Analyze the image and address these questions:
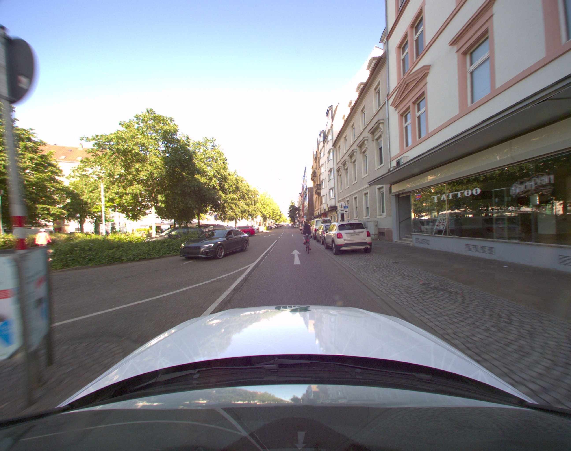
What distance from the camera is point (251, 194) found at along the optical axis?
127 feet

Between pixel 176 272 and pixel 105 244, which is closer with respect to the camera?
pixel 176 272

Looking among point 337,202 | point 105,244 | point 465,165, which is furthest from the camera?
point 337,202

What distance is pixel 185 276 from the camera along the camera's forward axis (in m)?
6.44

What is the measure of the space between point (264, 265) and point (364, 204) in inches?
527

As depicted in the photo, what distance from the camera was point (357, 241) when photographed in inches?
386

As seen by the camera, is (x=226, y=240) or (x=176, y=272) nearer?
(x=176, y=272)

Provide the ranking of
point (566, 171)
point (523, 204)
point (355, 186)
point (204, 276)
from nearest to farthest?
point (204, 276), point (523, 204), point (566, 171), point (355, 186)

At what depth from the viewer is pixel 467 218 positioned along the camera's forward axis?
13.0 meters

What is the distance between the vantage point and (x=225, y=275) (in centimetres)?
637

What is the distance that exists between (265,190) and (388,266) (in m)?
71.0

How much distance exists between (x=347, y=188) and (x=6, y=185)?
29635mm

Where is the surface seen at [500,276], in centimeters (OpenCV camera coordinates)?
(494, 120, 499)

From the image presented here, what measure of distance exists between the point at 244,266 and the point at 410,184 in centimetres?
918

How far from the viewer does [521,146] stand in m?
5.69

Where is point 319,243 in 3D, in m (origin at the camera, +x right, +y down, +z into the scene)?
(2.25, 1.42, 15.73)

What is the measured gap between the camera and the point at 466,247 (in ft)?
25.9

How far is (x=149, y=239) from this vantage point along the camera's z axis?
11.7 meters

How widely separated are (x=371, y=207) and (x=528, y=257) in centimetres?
1144

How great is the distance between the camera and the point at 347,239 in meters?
9.80

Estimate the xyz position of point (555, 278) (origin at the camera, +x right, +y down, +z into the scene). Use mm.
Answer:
(5670, 1131, 4548)

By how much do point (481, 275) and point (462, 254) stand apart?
3.02 meters

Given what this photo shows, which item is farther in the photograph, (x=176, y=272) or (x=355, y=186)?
(x=355, y=186)
